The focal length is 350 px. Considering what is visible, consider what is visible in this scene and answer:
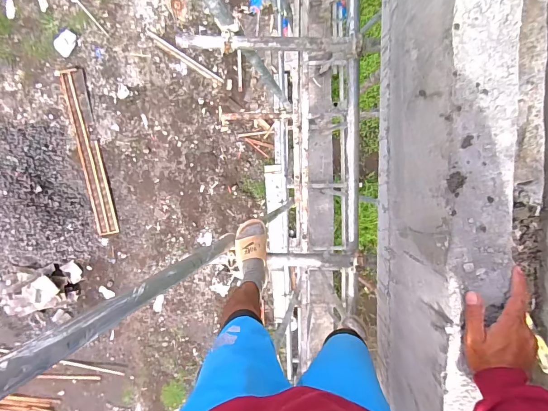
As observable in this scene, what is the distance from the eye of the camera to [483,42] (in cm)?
49.1

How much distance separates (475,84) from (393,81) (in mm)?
251

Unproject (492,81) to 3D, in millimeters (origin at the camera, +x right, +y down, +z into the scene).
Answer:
(300, -170, 493)

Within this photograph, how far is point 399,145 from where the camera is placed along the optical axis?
704mm

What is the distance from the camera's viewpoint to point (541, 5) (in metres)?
0.726

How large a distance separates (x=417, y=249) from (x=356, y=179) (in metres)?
0.700

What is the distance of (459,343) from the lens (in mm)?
525

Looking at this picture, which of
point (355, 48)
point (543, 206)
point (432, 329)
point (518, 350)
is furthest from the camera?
point (355, 48)

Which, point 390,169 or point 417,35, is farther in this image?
point 390,169

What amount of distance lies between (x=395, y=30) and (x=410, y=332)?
592 millimetres

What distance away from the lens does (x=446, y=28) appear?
0.504 meters

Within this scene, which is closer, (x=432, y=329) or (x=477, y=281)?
(x=477, y=281)

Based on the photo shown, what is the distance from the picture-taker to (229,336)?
2.349 ft

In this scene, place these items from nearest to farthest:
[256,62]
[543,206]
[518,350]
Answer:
[518,350]
[543,206]
[256,62]

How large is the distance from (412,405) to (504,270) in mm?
327

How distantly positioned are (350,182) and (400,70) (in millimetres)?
642

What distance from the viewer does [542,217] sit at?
75.8cm

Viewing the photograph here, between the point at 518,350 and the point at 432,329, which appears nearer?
the point at 518,350

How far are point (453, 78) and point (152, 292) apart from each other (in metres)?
0.642

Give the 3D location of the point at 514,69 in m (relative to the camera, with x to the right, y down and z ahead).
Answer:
(0.328, -0.185, 0.489)

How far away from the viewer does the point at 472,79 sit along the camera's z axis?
0.494 meters

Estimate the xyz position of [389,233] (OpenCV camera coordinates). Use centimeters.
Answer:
(25.5, 6.1, 78.5)

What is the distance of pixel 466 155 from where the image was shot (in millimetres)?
504
